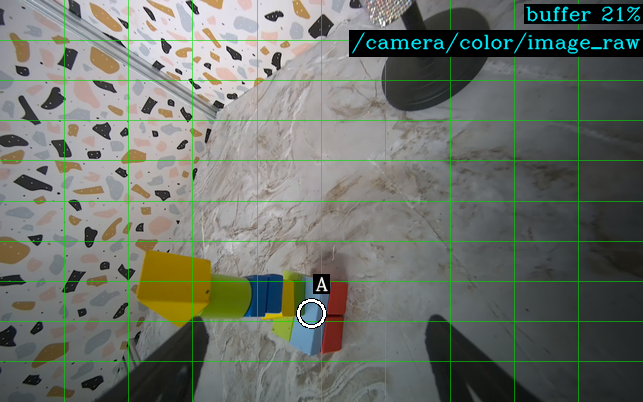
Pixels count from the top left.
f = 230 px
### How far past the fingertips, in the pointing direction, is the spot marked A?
Approx. 0.082 metres.

